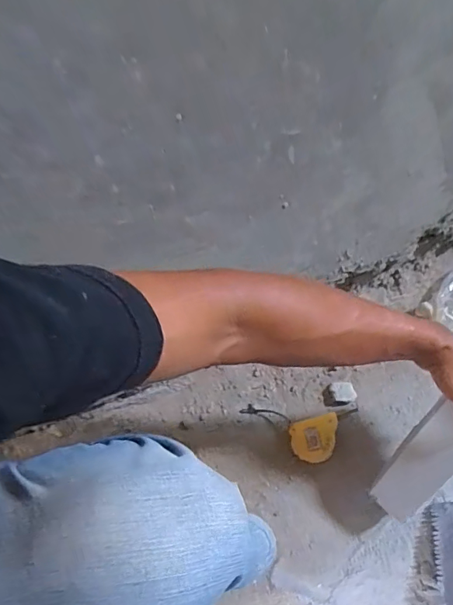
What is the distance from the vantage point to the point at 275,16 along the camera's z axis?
0.381 metres

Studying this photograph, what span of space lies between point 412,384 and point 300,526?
0.283 metres

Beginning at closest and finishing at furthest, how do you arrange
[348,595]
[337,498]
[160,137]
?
[160,137], [348,595], [337,498]

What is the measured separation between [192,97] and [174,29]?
41 mm

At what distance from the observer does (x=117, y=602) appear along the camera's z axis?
21.3cm

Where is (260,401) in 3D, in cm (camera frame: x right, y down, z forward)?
(5.7, 16.4, 71.4)

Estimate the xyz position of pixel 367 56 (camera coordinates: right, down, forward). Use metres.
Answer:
(0.117, -0.173, 0.412)

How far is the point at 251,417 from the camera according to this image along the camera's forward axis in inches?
27.70

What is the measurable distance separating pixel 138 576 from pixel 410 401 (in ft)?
1.851

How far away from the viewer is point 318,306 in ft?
1.300

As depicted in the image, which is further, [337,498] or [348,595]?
[337,498]

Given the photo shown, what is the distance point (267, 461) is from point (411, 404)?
0.802 feet

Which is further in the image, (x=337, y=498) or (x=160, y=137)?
(x=337, y=498)

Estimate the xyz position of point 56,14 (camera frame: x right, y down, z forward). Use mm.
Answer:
(-82, -141, 348)

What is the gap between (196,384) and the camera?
2.390 feet

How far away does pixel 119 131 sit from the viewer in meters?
0.404

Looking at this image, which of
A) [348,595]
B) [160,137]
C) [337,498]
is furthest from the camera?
[337,498]

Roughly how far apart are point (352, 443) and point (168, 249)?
0.377 meters

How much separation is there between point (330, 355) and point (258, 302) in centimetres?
9.0

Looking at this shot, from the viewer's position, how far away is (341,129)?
1.486 ft

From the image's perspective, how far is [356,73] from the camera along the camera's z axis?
41.9 centimetres

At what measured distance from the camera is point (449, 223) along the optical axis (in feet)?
2.062
